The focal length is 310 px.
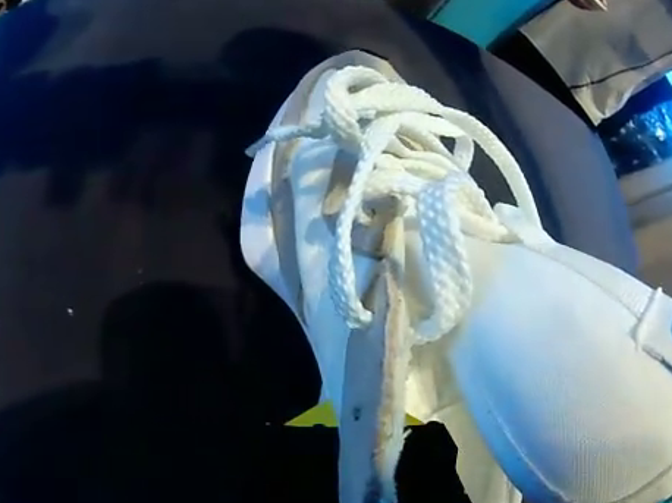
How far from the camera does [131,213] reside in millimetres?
151

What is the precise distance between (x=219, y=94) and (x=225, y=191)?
82mm

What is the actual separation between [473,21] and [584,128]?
6.673 ft

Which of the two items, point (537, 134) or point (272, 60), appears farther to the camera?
point (537, 134)

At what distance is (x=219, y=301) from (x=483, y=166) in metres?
0.263

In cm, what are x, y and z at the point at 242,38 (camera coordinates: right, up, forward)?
(-8.4, 18.7, 21.7)

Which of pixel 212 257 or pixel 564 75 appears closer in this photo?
pixel 212 257

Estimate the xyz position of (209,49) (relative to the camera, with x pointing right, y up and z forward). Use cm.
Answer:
(-10.7, 16.9, 20.2)

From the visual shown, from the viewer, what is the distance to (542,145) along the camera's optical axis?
36.1 cm

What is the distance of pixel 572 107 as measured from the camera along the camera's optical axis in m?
0.561

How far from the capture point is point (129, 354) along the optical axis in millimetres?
130

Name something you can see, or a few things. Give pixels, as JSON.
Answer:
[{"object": "shoe", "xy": [550, 357]}]

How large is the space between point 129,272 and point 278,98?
15.6 cm

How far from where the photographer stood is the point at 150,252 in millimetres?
150

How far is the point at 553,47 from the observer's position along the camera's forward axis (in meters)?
0.573

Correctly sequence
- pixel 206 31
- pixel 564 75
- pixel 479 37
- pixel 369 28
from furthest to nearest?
1. pixel 479 37
2. pixel 564 75
3. pixel 369 28
4. pixel 206 31

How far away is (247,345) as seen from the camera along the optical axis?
0.155 meters

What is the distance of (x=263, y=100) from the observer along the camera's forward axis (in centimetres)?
20.5
